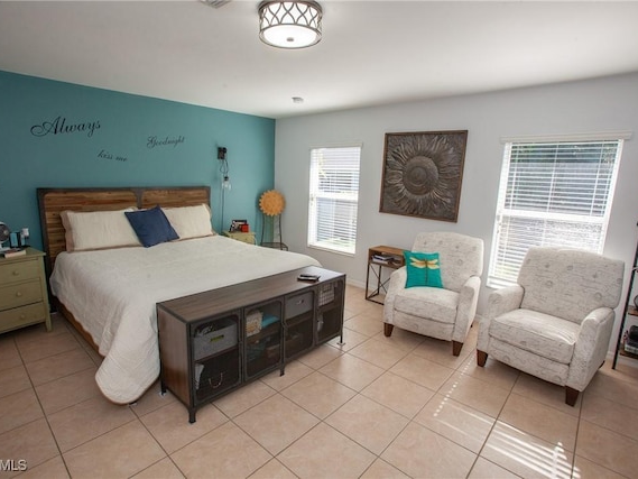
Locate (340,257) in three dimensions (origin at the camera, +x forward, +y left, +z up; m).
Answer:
(4.92, -0.30, -0.26)

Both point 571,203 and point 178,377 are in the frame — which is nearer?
point 178,377

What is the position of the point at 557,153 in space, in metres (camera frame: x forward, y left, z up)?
(3.13, -2.13, 0.77)

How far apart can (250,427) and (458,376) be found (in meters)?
1.64

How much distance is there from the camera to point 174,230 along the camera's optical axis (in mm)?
3878

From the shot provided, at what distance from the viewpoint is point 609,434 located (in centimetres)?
215

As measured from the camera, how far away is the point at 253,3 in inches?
69.1

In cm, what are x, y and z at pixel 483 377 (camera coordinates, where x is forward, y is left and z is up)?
(272, -129, -108)

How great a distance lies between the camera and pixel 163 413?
2.13 m

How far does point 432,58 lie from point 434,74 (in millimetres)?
398

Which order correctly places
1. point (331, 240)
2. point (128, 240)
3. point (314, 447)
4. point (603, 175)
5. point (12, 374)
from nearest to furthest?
1. point (314, 447)
2. point (12, 374)
3. point (603, 175)
4. point (128, 240)
5. point (331, 240)

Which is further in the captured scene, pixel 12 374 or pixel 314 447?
pixel 12 374

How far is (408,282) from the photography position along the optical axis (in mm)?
3407

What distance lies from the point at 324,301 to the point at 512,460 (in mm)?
1578

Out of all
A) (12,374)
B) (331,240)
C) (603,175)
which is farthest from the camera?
(331,240)

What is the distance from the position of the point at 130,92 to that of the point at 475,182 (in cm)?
382

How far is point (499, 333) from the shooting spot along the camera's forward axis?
2.70 metres

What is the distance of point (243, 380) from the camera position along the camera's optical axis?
233 centimetres

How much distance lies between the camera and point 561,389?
261 cm

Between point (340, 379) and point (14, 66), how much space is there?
12.3ft

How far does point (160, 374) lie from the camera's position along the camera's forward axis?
89.6 inches

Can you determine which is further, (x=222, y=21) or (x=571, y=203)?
(x=571, y=203)

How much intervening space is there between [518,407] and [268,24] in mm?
2857
